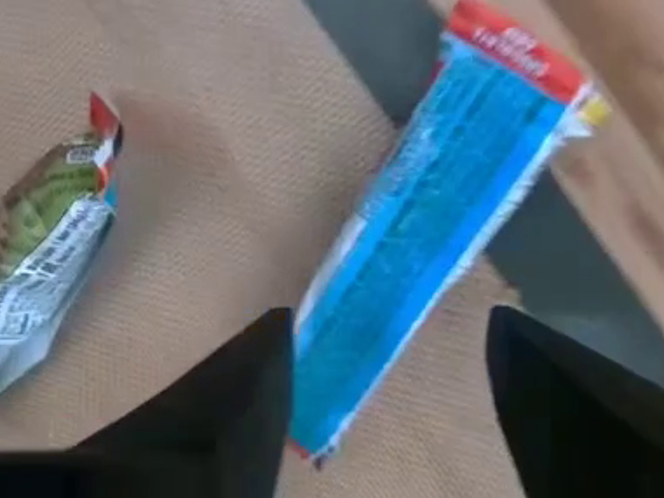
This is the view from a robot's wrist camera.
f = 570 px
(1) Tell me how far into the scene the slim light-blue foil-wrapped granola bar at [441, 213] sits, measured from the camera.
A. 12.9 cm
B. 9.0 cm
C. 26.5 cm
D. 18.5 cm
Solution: A. 12.9 cm
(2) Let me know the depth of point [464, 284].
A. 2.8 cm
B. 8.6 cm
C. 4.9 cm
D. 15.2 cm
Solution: D. 15.2 cm
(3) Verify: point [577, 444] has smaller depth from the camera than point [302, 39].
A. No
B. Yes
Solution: B. Yes
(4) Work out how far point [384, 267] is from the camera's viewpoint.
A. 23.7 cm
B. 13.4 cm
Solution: B. 13.4 cm
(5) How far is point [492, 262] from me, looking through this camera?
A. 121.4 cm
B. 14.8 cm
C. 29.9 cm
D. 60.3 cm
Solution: B. 14.8 cm
